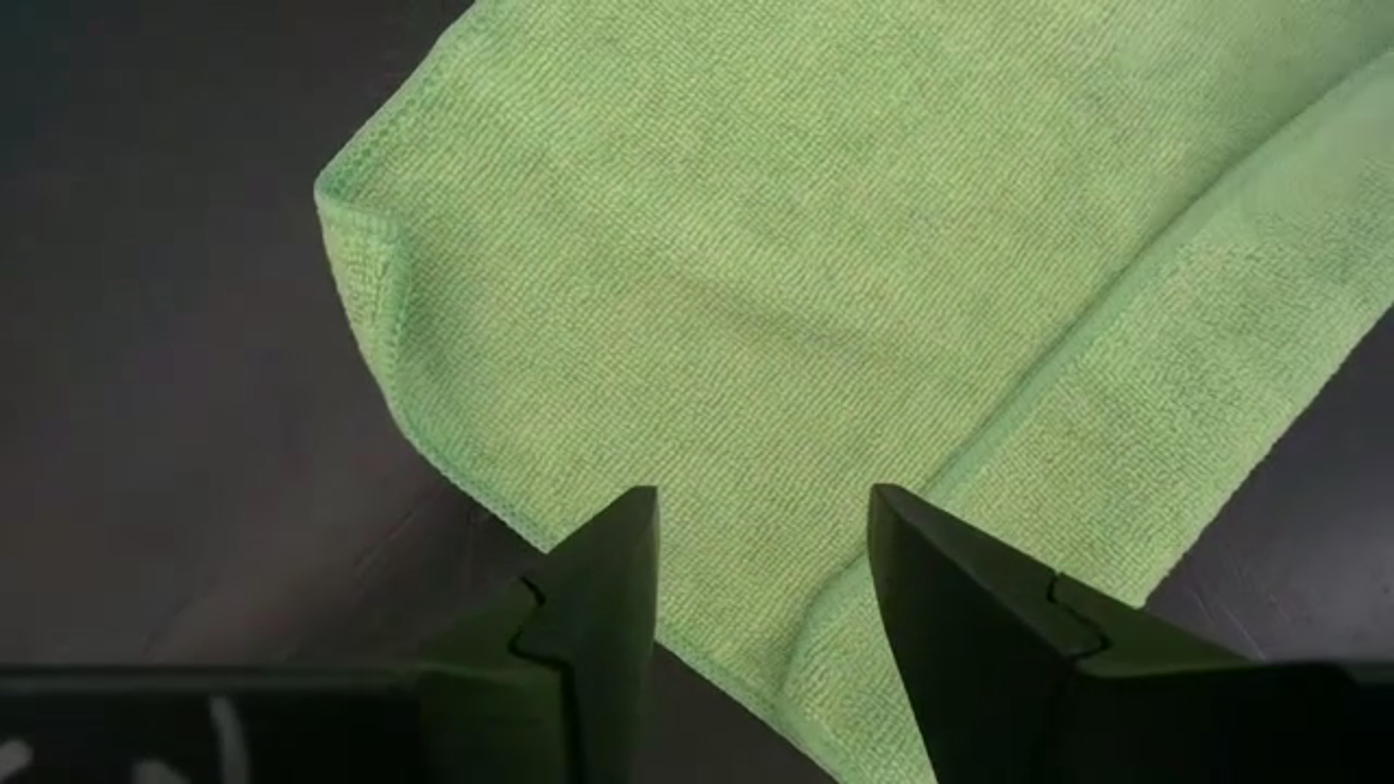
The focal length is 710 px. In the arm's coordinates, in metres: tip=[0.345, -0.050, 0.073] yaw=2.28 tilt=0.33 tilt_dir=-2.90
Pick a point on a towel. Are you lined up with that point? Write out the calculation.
Towel: at (780, 251)
Going straight down, the gripper lands at: (705, 461)
Error right in the image ≈ 0.019 m
Error up in the image ≈ 0.052 m
Image right, in the arm's axes = (cos(yaw), sin(yaw)) = (cos(2.28), sin(2.28)) = (-0.651, 0.759)
Image up, in the arm's axes = (-sin(yaw), cos(yaw)) = (-0.759, -0.651)
Move = error right × image right + error up × image up = 0.019 × (-0.651, 0.759) + 0.052 × (-0.759, -0.651) = (-0.052, -0.019) m
Target = tip + move = (0.345, -0.050) + (-0.052, -0.019) = (0.293, -0.069) m
Length of the move = √((-0.052)² + (-0.019)²) = 0.055 m
Lined up (within 0.02 m)? 0.055 ≥ 0.02, so no
